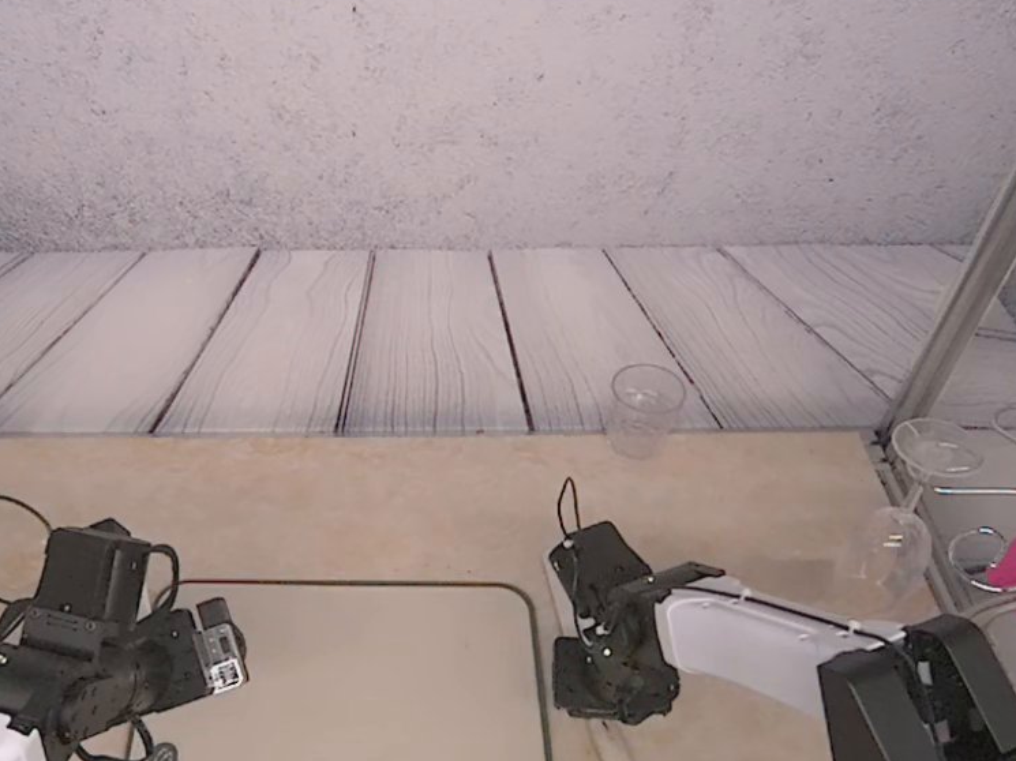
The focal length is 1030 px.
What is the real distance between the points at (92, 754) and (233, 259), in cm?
60.3
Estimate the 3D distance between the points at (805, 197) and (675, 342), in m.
0.204
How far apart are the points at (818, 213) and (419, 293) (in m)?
0.414
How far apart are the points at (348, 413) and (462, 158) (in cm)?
35.1
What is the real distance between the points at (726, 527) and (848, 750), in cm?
64.3
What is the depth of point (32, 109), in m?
0.966
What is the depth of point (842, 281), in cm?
110.8
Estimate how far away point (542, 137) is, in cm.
99.2
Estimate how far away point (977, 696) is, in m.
0.544
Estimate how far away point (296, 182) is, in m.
1.027
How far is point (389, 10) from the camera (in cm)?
90.1
